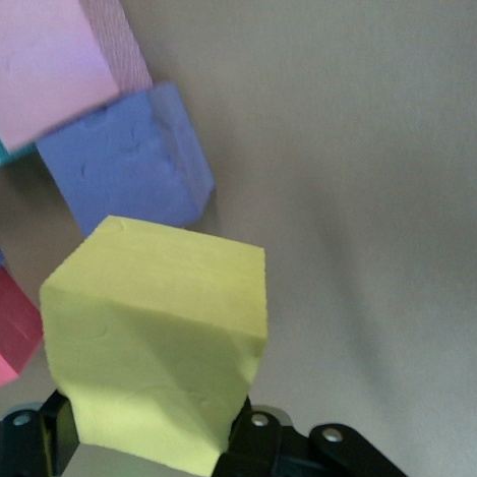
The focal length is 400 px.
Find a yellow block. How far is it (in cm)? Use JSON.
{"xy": [154, 309], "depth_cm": 10.3}
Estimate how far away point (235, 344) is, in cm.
10.2
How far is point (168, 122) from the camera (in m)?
0.18
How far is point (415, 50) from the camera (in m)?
0.18
